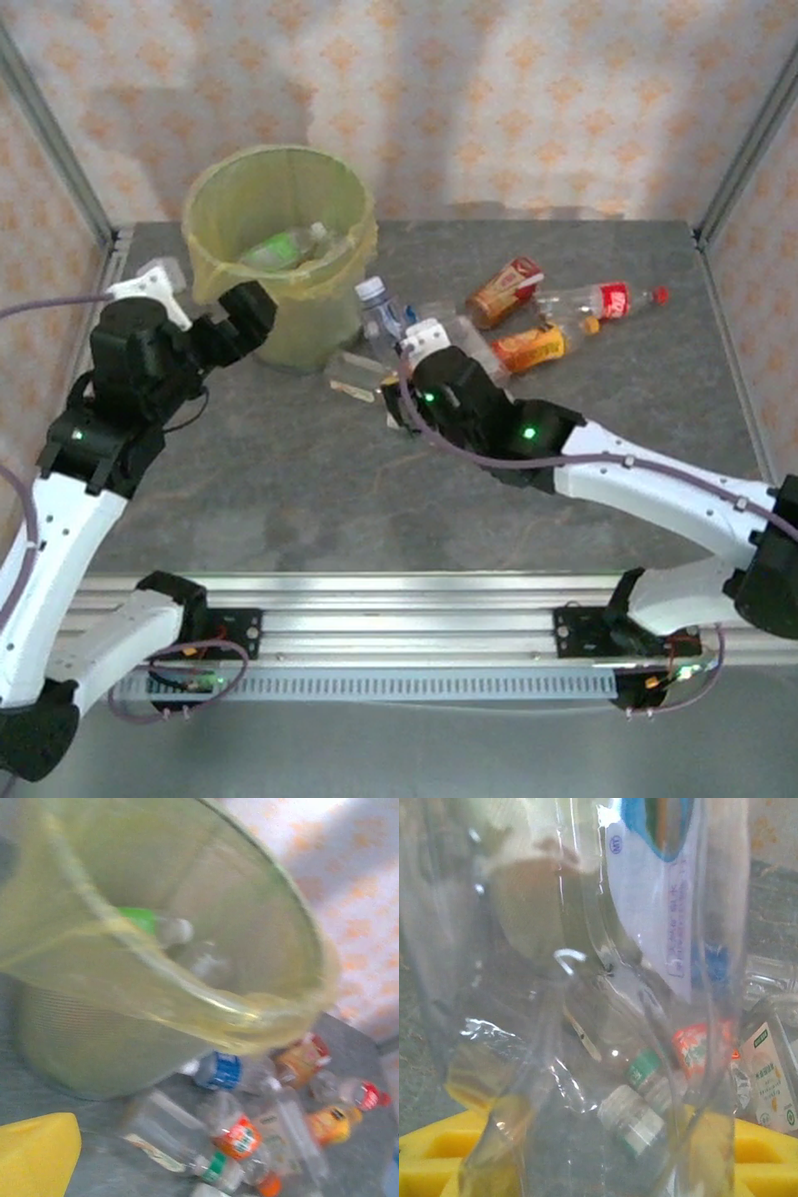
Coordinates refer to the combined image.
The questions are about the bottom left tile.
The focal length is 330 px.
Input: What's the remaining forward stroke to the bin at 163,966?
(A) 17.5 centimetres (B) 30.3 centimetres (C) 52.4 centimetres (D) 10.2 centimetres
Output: D
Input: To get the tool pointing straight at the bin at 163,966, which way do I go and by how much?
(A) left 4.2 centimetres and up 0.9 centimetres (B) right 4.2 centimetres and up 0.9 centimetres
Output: A
